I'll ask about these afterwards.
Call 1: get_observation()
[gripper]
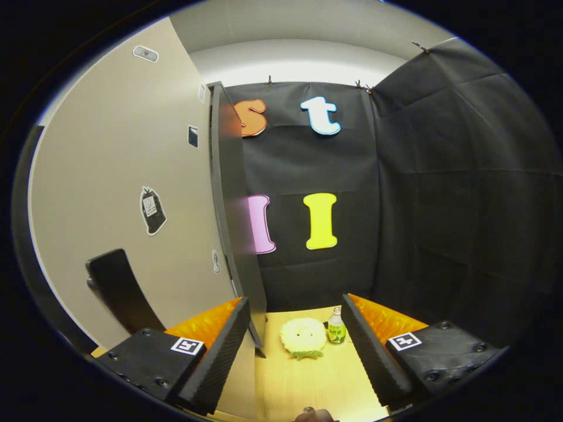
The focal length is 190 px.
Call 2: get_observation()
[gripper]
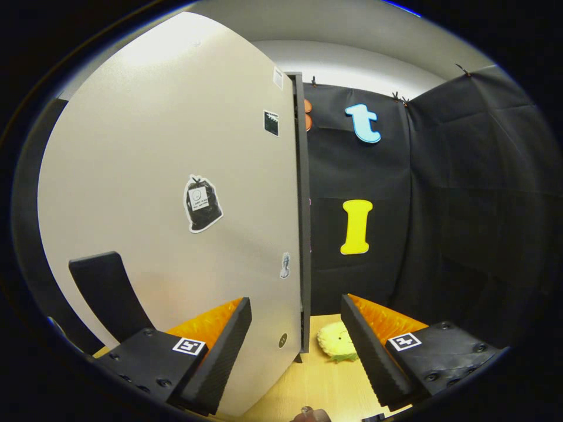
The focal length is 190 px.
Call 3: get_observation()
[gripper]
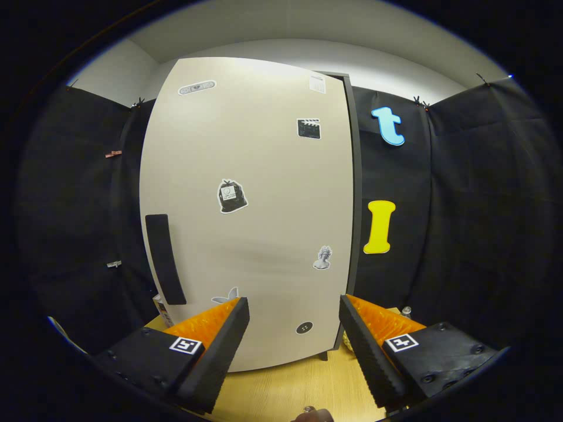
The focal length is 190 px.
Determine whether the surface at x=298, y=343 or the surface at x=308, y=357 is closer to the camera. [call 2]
the surface at x=298, y=343
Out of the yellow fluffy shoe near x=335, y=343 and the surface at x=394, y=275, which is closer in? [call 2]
the yellow fluffy shoe near x=335, y=343
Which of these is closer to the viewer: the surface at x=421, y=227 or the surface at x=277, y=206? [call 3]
the surface at x=277, y=206
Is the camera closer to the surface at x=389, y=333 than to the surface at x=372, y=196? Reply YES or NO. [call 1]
YES
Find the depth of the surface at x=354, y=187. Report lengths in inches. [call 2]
about 33.3 inches
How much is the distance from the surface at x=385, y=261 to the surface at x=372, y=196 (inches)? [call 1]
about 15.1 inches
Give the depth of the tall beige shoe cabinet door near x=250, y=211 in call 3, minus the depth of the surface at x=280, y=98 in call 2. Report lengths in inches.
-1.6 inches
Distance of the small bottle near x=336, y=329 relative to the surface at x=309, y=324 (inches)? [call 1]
about 4.3 inches
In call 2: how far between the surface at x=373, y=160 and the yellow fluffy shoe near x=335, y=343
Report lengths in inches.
about 35.5 inches
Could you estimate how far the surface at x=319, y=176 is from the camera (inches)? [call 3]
about 11.8 inches
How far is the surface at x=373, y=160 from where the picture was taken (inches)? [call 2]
about 32.9 inches
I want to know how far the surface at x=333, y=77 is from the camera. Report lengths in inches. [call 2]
about 32.3 inches
